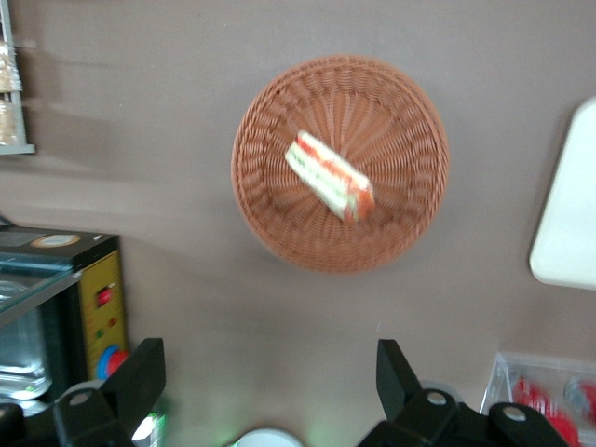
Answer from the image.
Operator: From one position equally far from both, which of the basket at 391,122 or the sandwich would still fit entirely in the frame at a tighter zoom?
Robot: the sandwich
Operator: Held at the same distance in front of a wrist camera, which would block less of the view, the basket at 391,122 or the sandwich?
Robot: the sandwich
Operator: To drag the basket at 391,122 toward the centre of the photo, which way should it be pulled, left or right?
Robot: left
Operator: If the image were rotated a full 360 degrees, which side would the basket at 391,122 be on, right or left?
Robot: right
